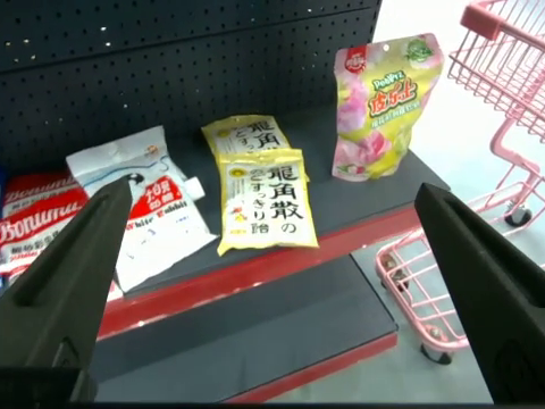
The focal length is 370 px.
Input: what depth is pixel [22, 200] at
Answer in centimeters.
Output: Roughly 51.7 centimeters
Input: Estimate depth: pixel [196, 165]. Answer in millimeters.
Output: Roughly 603 millimeters
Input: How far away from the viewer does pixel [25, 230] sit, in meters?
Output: Roughly 0.448 meters
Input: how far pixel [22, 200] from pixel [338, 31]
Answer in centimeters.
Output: Roughly 57.5 centimeters
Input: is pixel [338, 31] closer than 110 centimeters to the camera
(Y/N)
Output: Y
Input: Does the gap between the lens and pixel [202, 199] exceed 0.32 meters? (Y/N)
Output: Y
